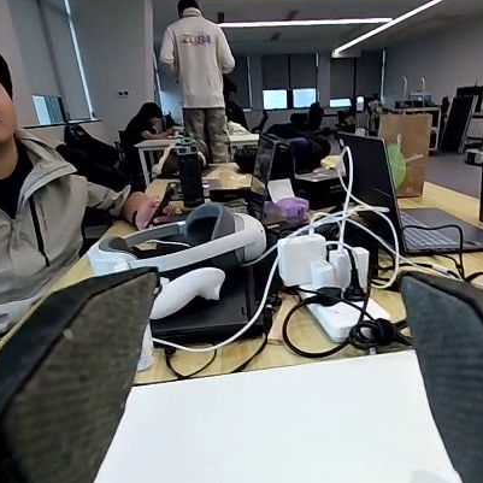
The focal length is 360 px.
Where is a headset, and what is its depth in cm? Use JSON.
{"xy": [218, 235], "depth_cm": 61.7}
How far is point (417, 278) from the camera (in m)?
0.09
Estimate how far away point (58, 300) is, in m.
0.07
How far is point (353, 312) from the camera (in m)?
0.54
